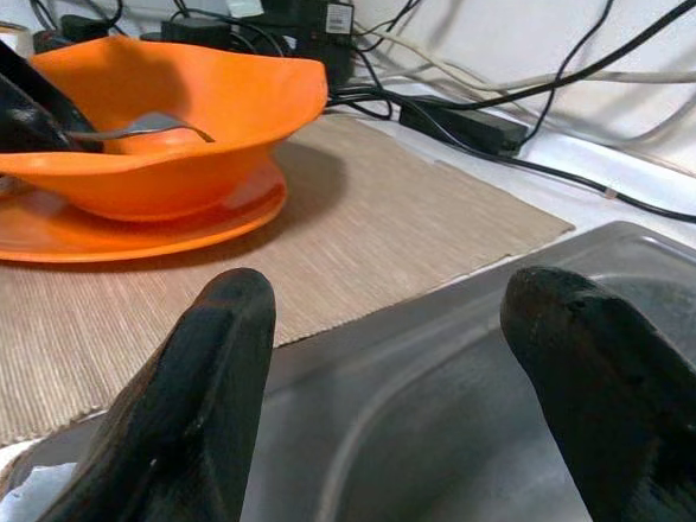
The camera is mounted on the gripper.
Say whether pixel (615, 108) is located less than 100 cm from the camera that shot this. yes
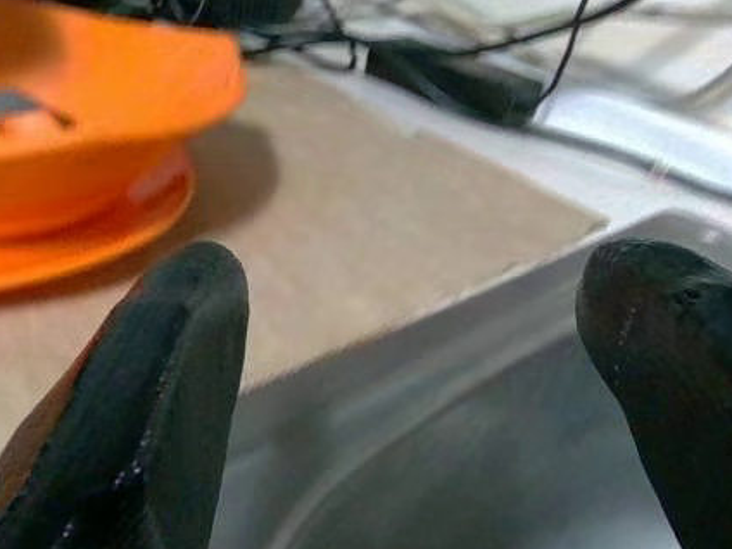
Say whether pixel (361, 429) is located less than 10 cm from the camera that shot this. no
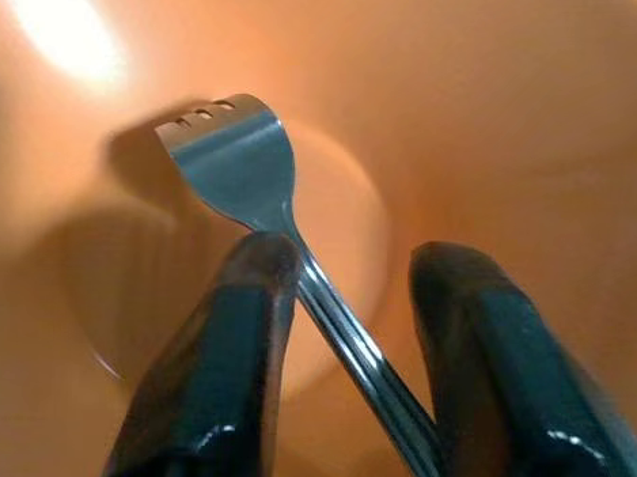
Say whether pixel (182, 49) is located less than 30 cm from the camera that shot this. yes
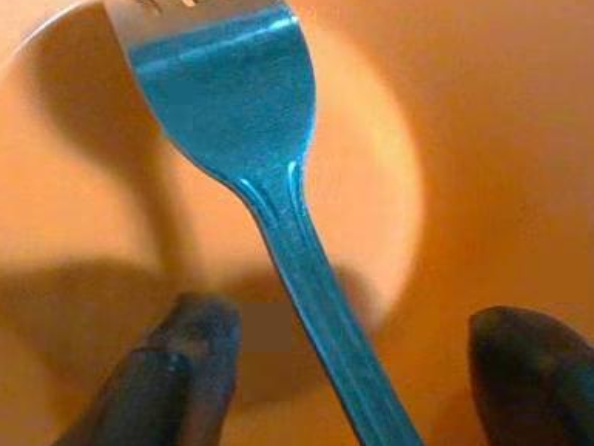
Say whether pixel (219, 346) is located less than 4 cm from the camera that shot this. no
